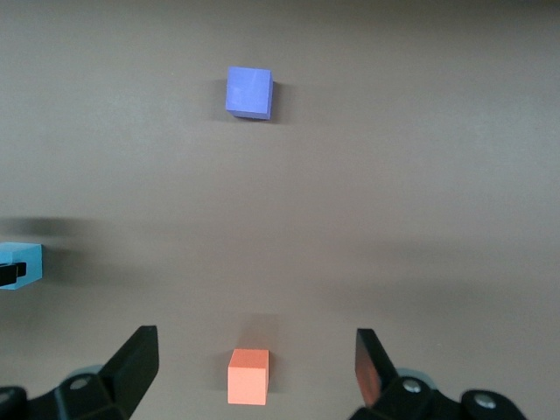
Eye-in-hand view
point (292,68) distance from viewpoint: 521 mm
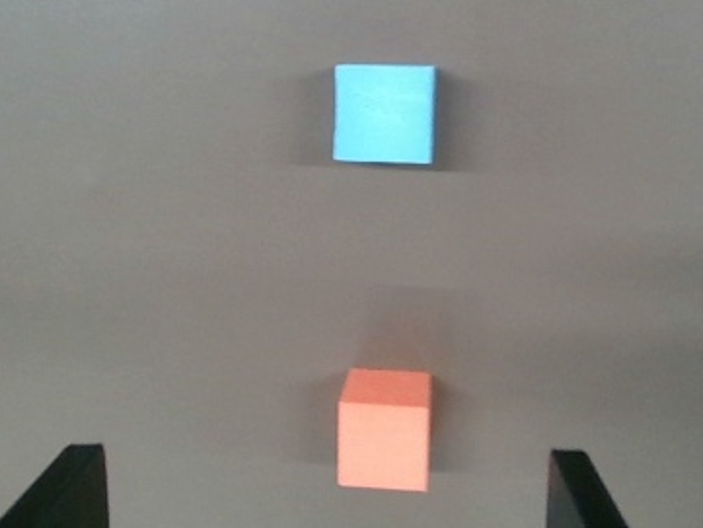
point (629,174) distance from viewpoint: 509 mm
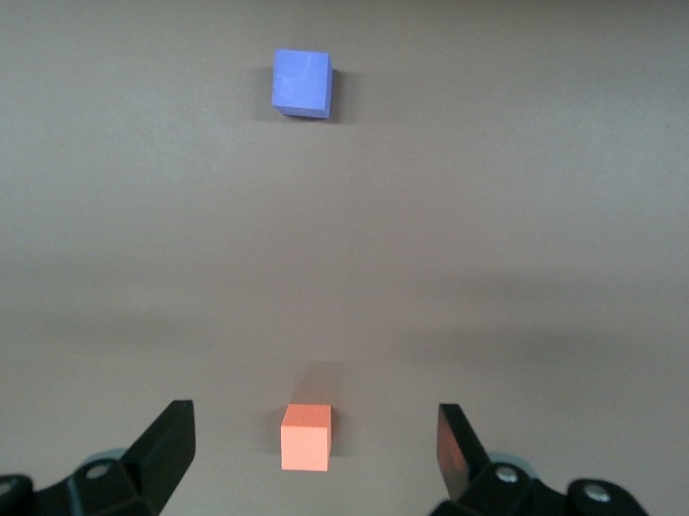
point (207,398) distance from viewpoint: 590 mm
